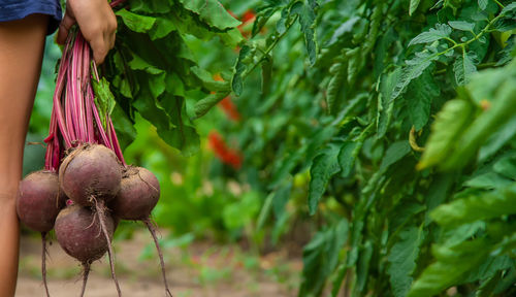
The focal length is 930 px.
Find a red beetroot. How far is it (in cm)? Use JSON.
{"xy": [39, 200], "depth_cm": 121.4}
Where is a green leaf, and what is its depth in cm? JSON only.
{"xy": [322, 174], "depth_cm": 130.2}
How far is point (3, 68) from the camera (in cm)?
121.9
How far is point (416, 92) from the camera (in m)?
1.190
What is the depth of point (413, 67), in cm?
113.0
